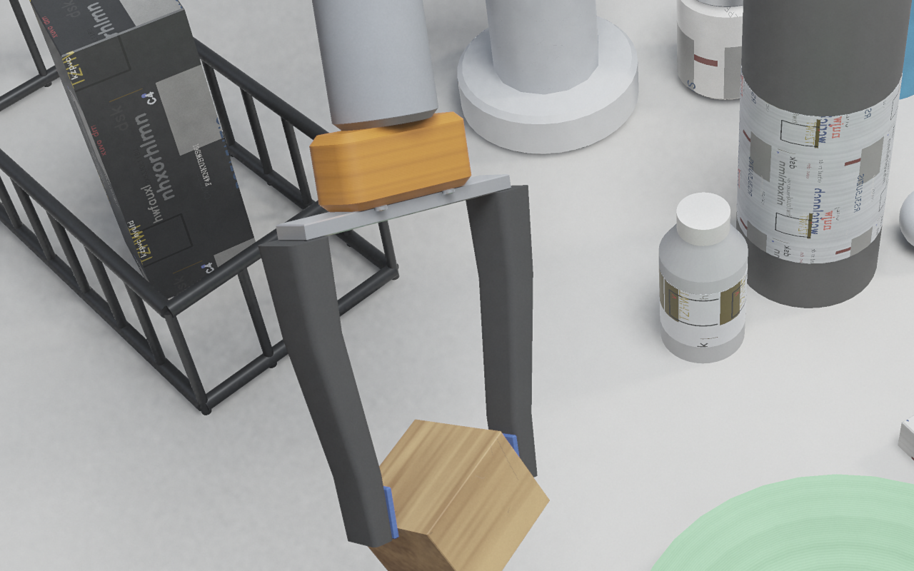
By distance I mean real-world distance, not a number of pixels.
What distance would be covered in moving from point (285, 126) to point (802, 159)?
33.5 centimetres

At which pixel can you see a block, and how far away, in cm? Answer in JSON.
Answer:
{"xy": [457, 499], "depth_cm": 55.0}

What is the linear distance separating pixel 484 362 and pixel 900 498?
30.1cm

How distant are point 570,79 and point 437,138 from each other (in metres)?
0.480

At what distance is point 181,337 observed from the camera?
2.813ft

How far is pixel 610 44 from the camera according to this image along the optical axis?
1.053m

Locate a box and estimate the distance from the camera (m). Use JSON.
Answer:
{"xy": [150, 133], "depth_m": 0.889}

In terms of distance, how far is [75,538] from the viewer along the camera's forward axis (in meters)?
0.856

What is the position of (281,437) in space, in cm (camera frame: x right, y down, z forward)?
(-10.5, 9.2, 88.9)

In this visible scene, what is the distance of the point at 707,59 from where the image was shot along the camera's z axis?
3.357 feet

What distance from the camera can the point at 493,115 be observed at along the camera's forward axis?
1.021 meters

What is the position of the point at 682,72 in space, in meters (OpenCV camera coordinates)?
(0.160, -0.152, 1.054)

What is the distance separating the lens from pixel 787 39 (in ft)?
2.529

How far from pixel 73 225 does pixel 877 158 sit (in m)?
0.474

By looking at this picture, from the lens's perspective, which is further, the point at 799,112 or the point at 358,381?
the point at 358,381

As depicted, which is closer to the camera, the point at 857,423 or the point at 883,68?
the point at 883,68

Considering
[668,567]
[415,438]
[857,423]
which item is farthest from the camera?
[857,423]

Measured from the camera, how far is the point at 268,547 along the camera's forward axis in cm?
83.7

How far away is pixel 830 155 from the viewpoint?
819 millimetres
